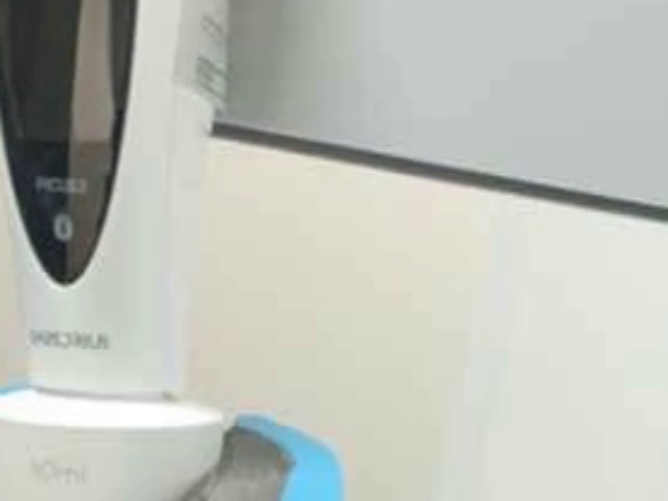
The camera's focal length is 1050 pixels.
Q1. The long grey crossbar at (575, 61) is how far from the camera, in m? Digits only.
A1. 0.174

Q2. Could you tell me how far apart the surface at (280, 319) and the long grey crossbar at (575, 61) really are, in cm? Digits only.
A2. 87.6

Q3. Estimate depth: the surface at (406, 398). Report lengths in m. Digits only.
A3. 1.017

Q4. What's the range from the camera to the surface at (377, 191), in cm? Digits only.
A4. 100.4

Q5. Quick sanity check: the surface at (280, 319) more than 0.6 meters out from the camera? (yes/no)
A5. Yes.

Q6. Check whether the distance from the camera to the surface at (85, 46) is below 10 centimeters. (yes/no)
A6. No.

